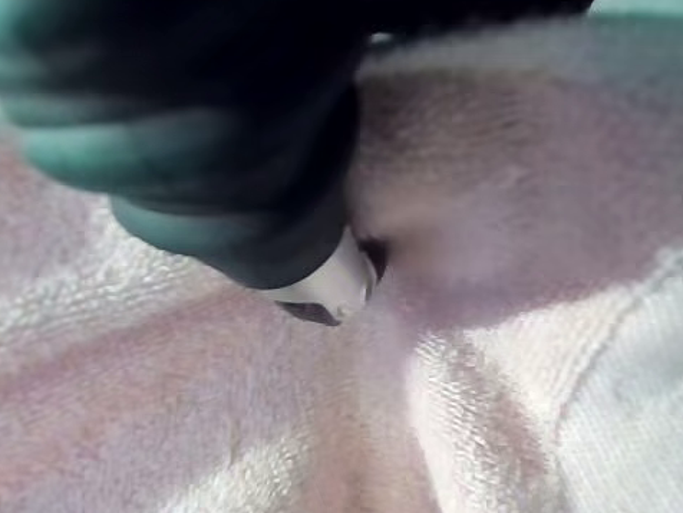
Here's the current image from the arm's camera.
Estimate, in the real 3D scene, the distance from the point at (198, 74) to the point at (65, 493). (in millimetres)
99 millimeters
What's the extra depth of the point at (65, 493) beyond the point at (307, 226)? (in millimetres)
23 millimeters
Distance of the point at (324, 359) from the lens? (in millimetres)
105 millimeters
From where this photo was taken, how far away is the point at (53, 467)? (in millimetres)
96 millimeters
How far apart are the point at (324, 359) and the point at (395, 105) in real space, point to point? (in millimetres)
62 millimeters
Tell me whether the point at (218, 397) is closer to the camera than the point at (198, 74). Write 1 for yes and 0 for no.
0
What depth would a depth sensor at the camera report for the point at (395, 105)? (in millimetres)
100 millimeters
How far apart, point to point, are the point at (218, 397) and the point at (53, 467)? (in millimetres)
38 millimeters
